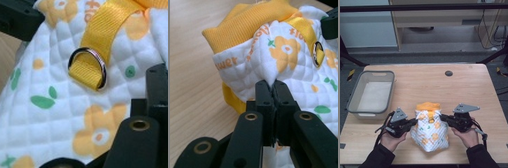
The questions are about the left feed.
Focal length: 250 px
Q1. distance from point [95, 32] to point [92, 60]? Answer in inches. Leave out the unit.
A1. 0.5

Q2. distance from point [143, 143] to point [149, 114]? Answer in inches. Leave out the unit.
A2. 0.6

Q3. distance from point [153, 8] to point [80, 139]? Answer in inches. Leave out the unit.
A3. 2.7

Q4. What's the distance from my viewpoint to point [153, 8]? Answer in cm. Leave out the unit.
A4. 11.6

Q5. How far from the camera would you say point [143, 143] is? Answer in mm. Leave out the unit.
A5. 61

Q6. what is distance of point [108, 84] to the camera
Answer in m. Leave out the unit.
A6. 0.122

